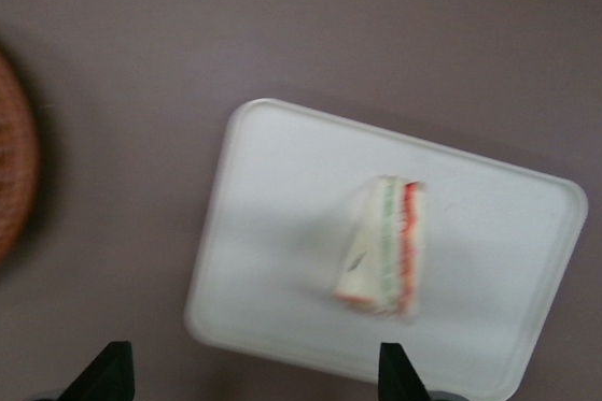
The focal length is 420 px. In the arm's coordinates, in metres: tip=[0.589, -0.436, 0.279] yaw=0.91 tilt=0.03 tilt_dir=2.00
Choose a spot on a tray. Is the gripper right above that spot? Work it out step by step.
Tray: pixel (278, 220)
Where the gripper would land: (274, 226)
Gap right in the picture: about 0.005 m
Gap up in the picture: about 0.006 m
Picture right, in the arm's axes = (cos(yaw), sin(yaw)) = (cos(0.91), sin(0.91)) = (0.614, 0.790)
Picture up, in the arm's axes = (-sin(yaw), cos(yaw)) = (-0.790, 0.614)
Move = gap right * picture right + gap up * picture up = 0.005 * (0.614, 0.790) + 0.006 * (-0.790, 0.614) = (-0.002, 0.008) m
New position = tip + move = (0.589, -0.436) + (-0.002, 0.008) = (0.587, -0.428) m
Distance to move = sqrt((-0.002)^2 + 0.008^2) = 0.008 m
Lined up (within 0.02 m)? 0.008 < 0.02, so yes
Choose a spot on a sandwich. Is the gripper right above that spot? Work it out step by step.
Sandwich: pixel (385, 253)
Where the gripper would land: (274, 226)
Gap right in the picture: about 0.118 m
Gap up in the picture: about -0.031 m
Picture right, in the arm's axes = (cos(yaw), sin(yaw)) = (cos(0.91), sin(0.91)) = (0.614, 0.790)
Picture up, in the arm's axes = (-sin(yaw), cos(yaw)) = (-0.790, 0.614)
Move = gap right * picture right + gap up * picture up = 0.118 * (0.614, 0.790) + (-0.031) * (-0.790, 0.614) = (0.097, 0.074) m
New position = tip + move = (0.589, -0.436) + (0.097, 0.074) = (0.686, -0.362) m
Distance to move = sqrt(0.097^2 + 0.074^2) = 0.122 m
Lined up (within 0.02 m)? 0.122 >= 0.02, so no
